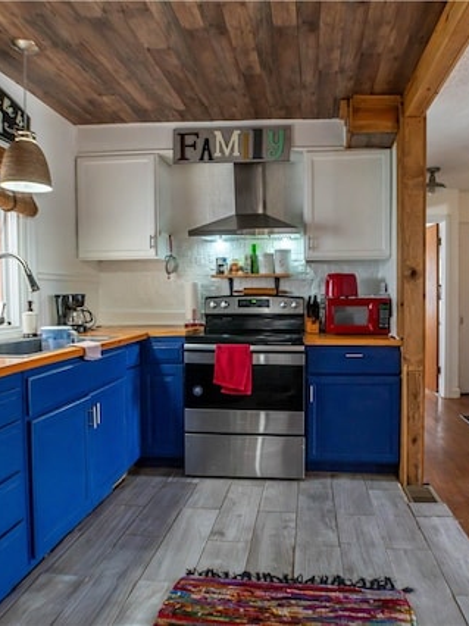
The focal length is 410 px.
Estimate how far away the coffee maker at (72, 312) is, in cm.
290.7
